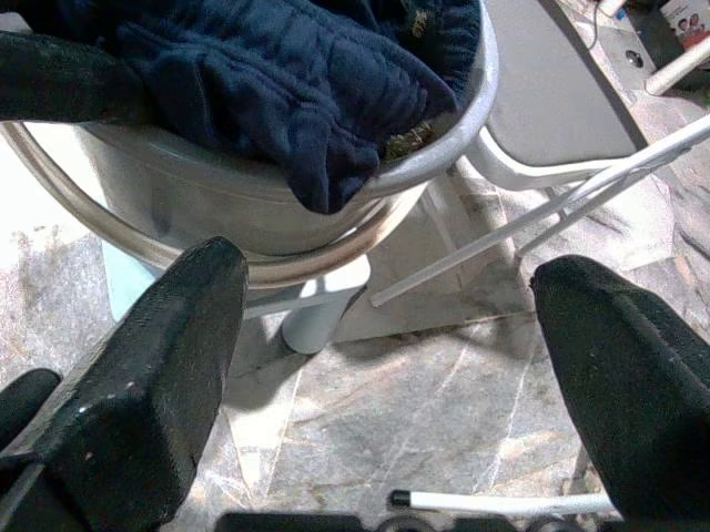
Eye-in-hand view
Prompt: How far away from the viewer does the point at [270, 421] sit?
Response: 0.756m.

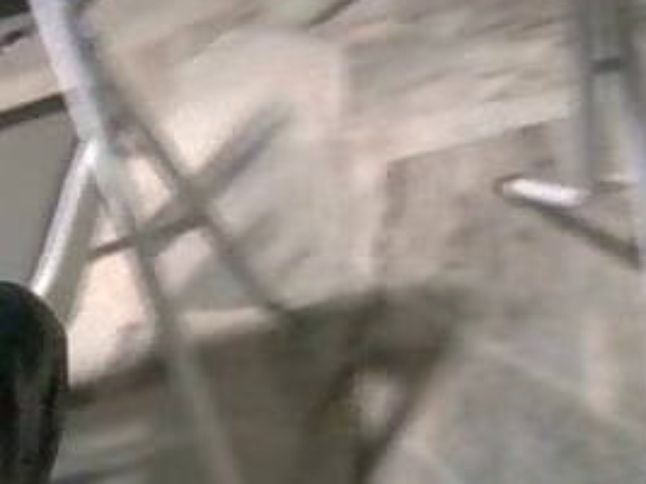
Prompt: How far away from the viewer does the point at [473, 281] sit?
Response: 1.179m.

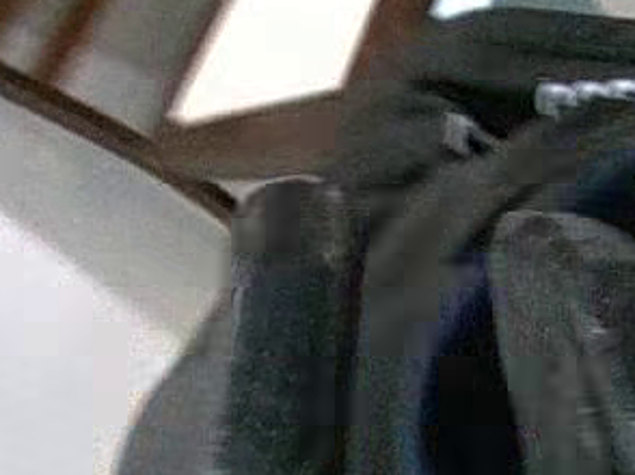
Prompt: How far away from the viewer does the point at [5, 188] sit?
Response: 1.035m.

